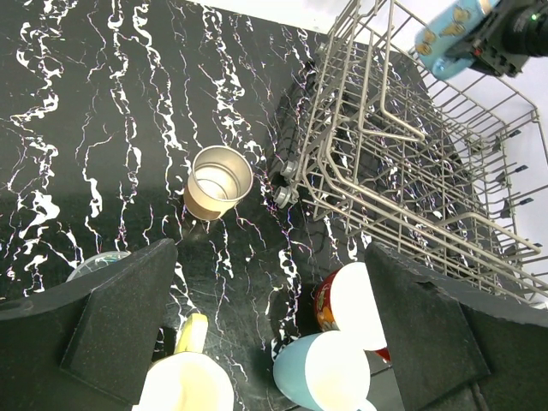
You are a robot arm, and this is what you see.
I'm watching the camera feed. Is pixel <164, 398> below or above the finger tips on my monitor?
below
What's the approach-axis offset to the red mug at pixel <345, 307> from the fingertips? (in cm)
~9.3 cm
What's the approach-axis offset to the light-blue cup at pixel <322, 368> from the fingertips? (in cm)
~1.9 cm
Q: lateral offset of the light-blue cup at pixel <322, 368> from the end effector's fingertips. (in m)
0.053 m to the right
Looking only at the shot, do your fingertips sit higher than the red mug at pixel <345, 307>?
yes
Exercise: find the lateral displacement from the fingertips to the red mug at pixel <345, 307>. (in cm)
8.9 cm to the right
